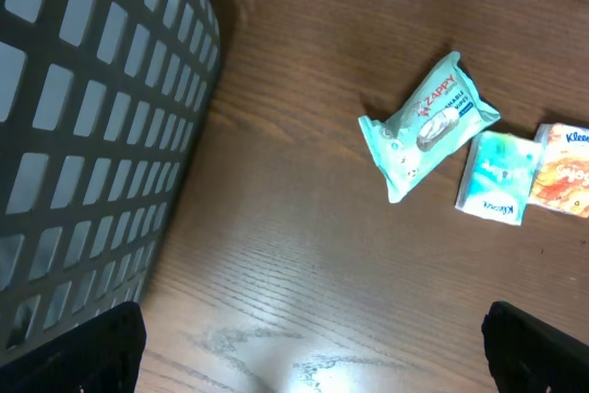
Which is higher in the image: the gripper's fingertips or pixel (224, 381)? the gripper's fingertips
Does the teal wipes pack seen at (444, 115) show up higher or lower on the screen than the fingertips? higher
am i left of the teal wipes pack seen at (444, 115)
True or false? true
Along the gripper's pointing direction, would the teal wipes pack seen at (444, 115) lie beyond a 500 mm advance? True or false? false
